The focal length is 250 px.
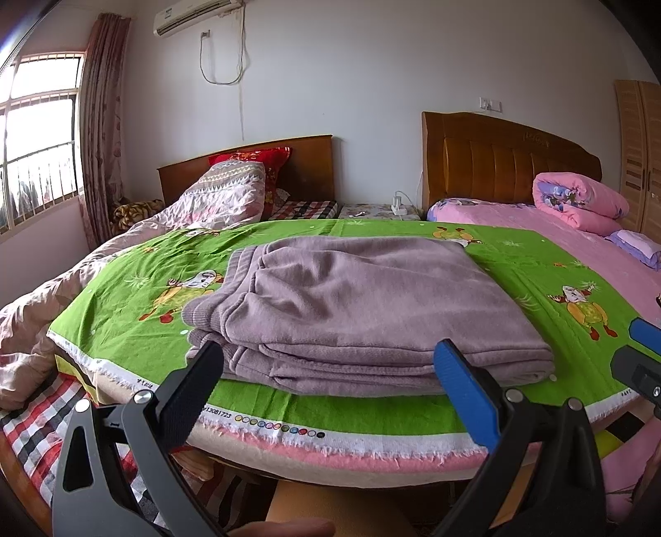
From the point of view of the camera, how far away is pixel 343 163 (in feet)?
5.352

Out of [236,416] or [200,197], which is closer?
[236,416]

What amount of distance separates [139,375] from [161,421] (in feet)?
0.719

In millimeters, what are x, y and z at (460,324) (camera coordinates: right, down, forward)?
(105, 40, 182)

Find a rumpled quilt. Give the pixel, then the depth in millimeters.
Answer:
[215,198], 1312 millimeters

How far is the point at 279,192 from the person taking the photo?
1625 mm

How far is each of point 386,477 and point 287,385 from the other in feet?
0.330

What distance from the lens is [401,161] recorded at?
1571 mm

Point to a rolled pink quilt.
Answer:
(578, 198)

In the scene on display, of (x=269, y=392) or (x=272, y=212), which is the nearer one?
(x=269, y=392)

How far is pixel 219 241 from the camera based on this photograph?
1.802 feet

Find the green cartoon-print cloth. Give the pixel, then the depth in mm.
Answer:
(136, 264), 429 mm

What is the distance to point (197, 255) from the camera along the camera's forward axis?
48.0 cm

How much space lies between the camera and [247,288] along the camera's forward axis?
0.822 feet

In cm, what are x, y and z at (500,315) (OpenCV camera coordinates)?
(15.5, 3.8, 19.0)

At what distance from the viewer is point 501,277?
33.8 centimetres

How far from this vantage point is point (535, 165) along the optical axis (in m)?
1.256

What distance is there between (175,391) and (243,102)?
200.3 cm

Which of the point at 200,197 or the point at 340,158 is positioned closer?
the point at 200,197

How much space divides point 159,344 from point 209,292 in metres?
0.121
